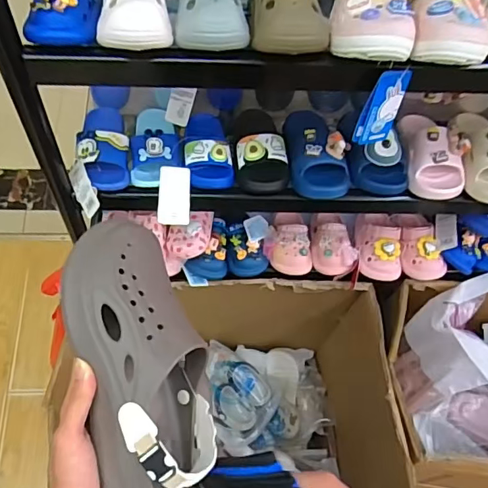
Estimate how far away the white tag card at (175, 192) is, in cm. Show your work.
Opposite edges: (173, 167), (173, 225)
True size: about 9.4 cm
Size in pixels = 225 - 167 = 58 px
Focal length: about 480 px
Distance = focal length * true size / size in pixels = 480 * 9.4 / 58 = 77.8 cm
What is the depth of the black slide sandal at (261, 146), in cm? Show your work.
Opposite edges: (256, 108), (264, 194)
True size: about 14.7 cm
Size in pixels = sqrt((264 - 256)^2 + (194 - 108)^2) = 86 px
Distance = focal length * true size / size in pixels = 480 * 14.7 / 86 = 82.0 cm
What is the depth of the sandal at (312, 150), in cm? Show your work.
Opposite edges: (309, 110), (323, 200)
True size: about 15.0 cm
Size in pixels = sqrt((323 - 309)^2 + (200 - 110)^2) = 91 px
Distance = focal length * true size / size in pixels = 480 * 15.0 / 91 = 79.1 cm
